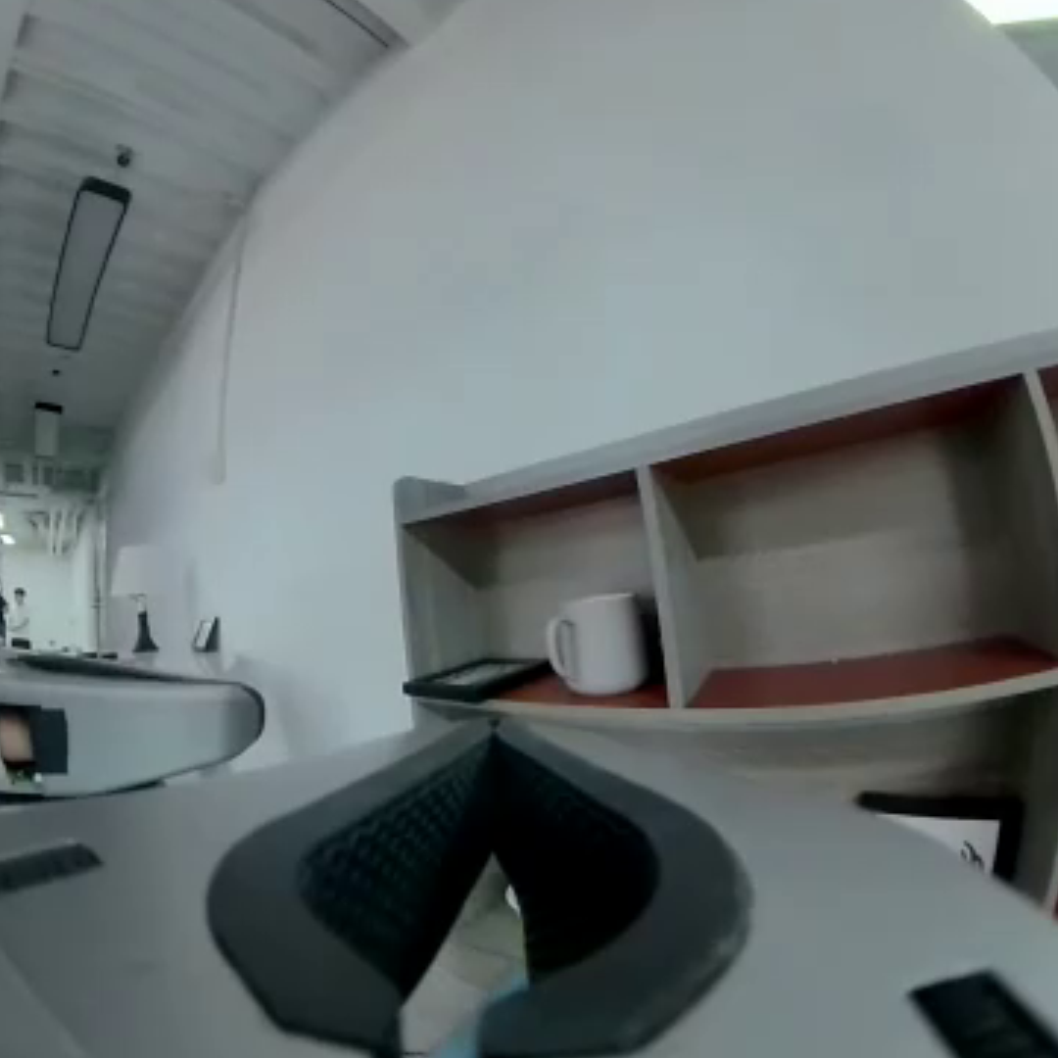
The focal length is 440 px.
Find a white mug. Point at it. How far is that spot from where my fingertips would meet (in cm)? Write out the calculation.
Where the fingertips would meet: at (482, 720), depth ≈ 10.7 cm
White mug: at (592, 642), depth ≈ 40.3 cm
Forward = object depth − fingertip depth = 40.3 − 10.7 = 29.6 cm
Right of the fingertips ≈ 8.4 cm
Down from the fingertips ≈ 6.9 cm
Distance = √(forward² + right² + down²) = √(29.6² + 8.4² + 6.9²) = 31.5 cm
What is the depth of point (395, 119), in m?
0.911
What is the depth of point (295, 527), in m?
0.949
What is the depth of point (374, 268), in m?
0.855
